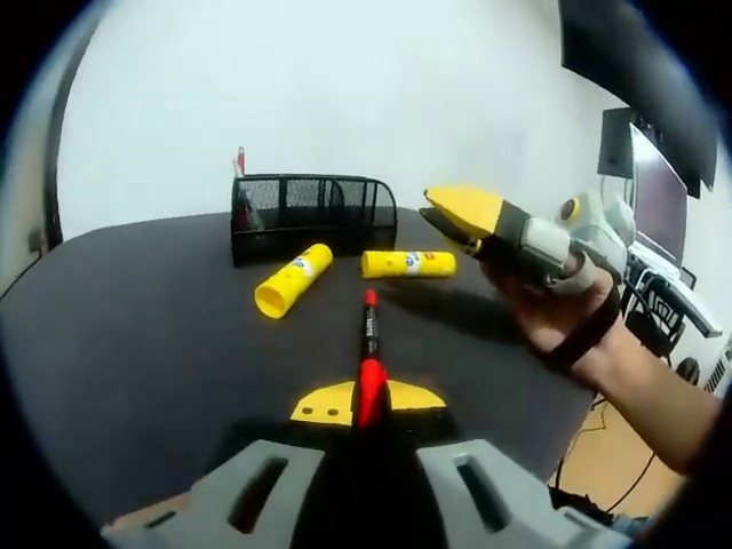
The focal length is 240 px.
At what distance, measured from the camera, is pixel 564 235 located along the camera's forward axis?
11.6 centimetres

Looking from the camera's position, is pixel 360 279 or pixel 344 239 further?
pixel 344 239

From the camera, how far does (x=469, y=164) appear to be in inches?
33.45

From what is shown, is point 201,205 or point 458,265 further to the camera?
point 201,205

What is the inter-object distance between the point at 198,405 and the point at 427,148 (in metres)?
0.87

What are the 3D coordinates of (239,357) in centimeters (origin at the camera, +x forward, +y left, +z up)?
(13.6, 8.6, -5.5)

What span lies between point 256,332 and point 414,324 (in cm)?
12.7

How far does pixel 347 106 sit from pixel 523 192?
104.3cm

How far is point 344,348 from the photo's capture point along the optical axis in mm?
163

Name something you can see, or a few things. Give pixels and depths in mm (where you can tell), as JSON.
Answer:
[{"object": "black tabletop", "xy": [126, 333]}, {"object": "mesh holder", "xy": [313, 213]}, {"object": "red pen", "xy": [367, 358], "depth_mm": 145}]

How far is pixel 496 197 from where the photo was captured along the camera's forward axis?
0.14 meters

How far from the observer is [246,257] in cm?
26.7

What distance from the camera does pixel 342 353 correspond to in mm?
157

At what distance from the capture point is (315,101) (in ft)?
1.72

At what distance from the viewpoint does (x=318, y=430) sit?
0.07 meters

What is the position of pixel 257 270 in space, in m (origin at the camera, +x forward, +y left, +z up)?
(0.256, 0.128, 0.004)

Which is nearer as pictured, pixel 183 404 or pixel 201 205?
pixel 183 404

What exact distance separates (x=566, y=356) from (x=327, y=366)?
0.20 m
